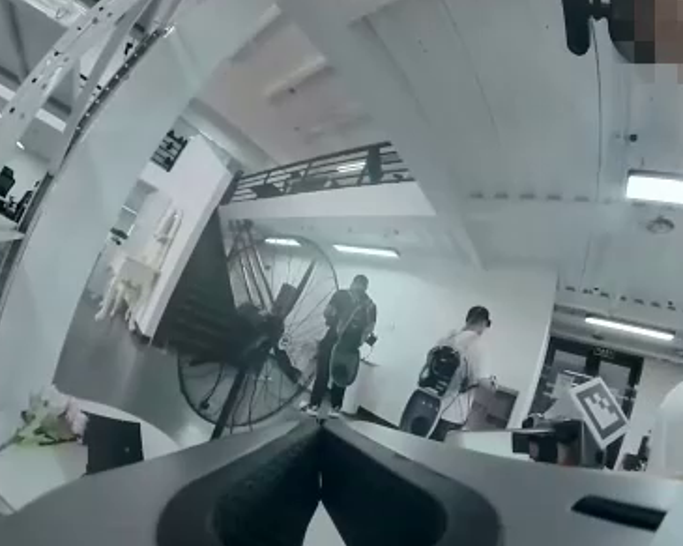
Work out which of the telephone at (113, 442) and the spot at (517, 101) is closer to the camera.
The telephone at (113, 442), by the look of it.
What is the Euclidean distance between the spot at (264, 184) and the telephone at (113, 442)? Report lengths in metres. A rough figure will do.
About 5.71 metres apart.
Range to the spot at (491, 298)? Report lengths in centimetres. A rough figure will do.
319 centimetres, roughly.
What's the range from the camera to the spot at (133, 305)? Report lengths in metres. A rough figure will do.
The spot at (133, 305) sits about 2.77 metres away.
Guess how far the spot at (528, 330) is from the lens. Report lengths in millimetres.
2871 millimetres, roughly.
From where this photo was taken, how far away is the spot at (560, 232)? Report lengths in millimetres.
2450 millimetres or so.
